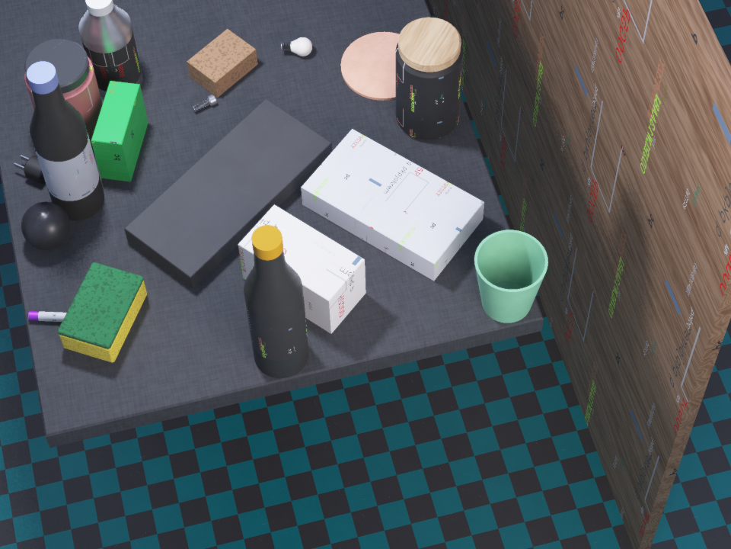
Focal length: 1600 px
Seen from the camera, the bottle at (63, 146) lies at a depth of 5.7 feet.
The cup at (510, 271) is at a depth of 5.8 feet.
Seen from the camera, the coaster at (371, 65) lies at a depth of 6.4 feet.
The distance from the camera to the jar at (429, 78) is 5.9 feet.
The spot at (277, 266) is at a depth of 5.2 feet.
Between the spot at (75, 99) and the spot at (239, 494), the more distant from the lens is the spot at (239, 494).
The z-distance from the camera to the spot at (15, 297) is 9.0 feet.
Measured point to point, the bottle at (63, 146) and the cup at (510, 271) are 1.7 feet apart.
